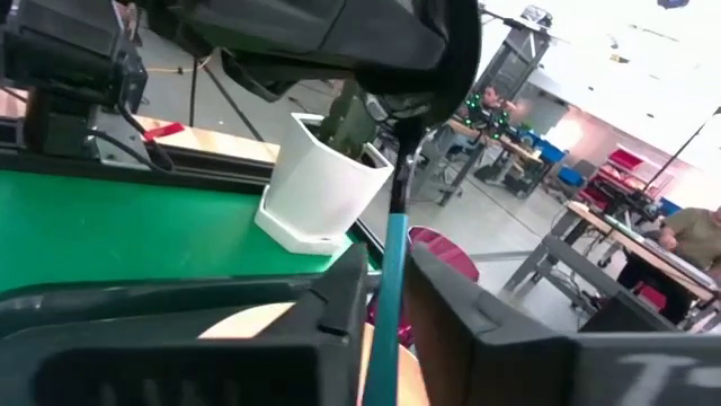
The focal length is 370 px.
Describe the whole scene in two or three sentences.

A gripper with dark fingers holds a thin teal stick-like object in front of a green work surface, where a white faceted pot with a dark green plant stands. Black robot equipment is overhead and to the left. The background is a bright workshop or lab, tilted in the view, with desks, blue and red furniture, and people seated at the tables.

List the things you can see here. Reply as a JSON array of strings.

["dark gripper fingers", "teal stick-like object", "white faceted pot", "dark green plant", "green work surface", "black robot equipment", "shiny dark pink object", "desks", "people"]

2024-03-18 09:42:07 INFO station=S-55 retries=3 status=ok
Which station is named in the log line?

S-55

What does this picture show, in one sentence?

It shows a robot gripper's view of a teal stick-like object held between its fingers, with a white potted plant and a busy workshop beyond.

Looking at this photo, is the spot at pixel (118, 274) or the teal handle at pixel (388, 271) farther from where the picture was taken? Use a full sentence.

Of the spot at pixel (118, 274) and the teal handle at pixel (388, 271), the more remote from the camera is the spot at pixel (118, 274).

